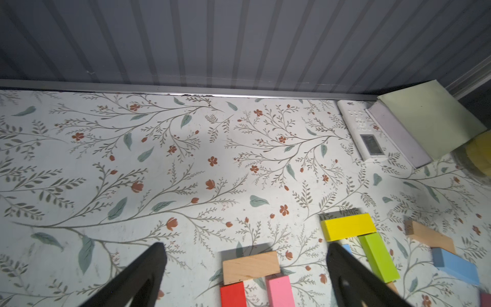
Suppose the camera faces due south. Is the light blue block @ (447, 261) on the west or east side of the pink block @ (280, 294)? -> West
A helper must lay a rope straight from the camera to one object. Which requires the longest rope, the yellow block @ (345, 227) or the white remote? -> The white remote
Which side edge of the image does the white remote manage to be nearer to than the plain tan block @ (248, 267), left or right? -> Right
Imagine showing someone this image flipped left-to-right; which object would they see farther right, the light blue block @ (447, 261) or the plain tan block @ (248, 267)? -> The plain tan block
Which direction in the picture, right or left, would the yellow block @ (345, 227) travel if it were pushed directly toward the gripper? -> Left
Suppose the robot wants the yellow block @ (345, 227) to leave its view as fast as possible. Should it rotate the camera right or left? -> Left
